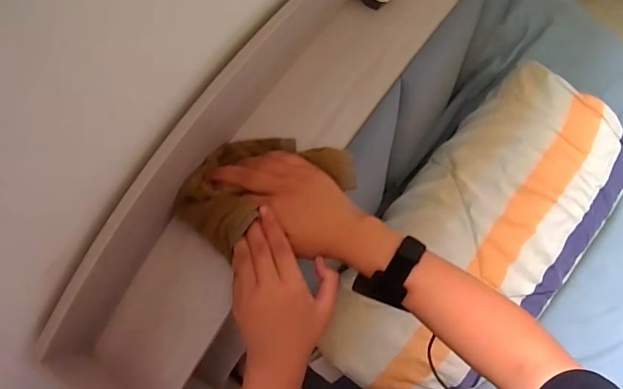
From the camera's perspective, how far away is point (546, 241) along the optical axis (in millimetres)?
781

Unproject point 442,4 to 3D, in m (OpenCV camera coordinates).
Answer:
(0.162, -0.253, 0.533)

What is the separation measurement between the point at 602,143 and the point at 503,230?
314 mm

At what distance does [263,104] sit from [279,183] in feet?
0.408

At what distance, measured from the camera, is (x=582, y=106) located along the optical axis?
31.98 inches

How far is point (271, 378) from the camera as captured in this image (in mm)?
375

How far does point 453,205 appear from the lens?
802 mm

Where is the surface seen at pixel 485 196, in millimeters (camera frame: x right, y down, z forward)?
(320, -1, 789)

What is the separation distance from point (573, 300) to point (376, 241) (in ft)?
2.388

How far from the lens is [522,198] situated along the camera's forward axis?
2.564ft

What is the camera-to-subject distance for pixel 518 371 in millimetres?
326

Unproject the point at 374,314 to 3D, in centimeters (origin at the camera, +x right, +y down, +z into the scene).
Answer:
(10.1, 19.3, 70.3)

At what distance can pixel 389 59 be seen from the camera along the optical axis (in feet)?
1.673

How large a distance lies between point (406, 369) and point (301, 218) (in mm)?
420

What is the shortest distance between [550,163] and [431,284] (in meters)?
0.549

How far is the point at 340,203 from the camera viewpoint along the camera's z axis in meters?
0.434

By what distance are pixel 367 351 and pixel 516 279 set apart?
32.1cm

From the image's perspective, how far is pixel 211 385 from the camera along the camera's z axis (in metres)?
0.603
